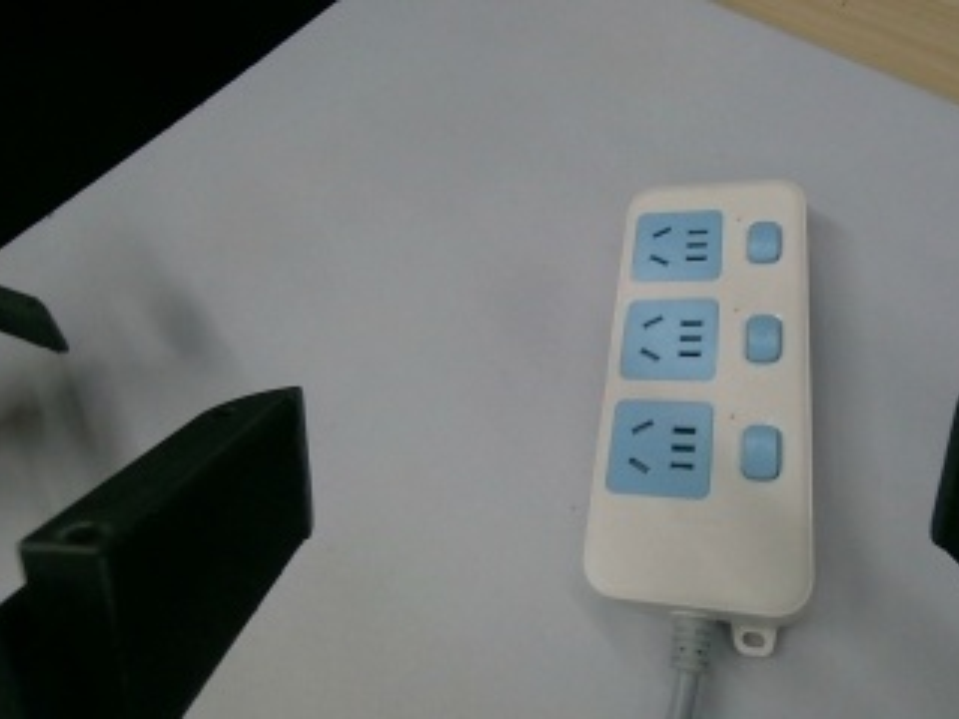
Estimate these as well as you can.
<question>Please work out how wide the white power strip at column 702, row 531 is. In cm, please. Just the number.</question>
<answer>7.0</answer>
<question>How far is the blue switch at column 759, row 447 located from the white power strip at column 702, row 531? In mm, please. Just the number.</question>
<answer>33</answer>
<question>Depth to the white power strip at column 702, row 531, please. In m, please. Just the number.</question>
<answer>0.204</answer>
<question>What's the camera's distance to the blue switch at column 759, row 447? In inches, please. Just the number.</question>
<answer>8.3</answer>
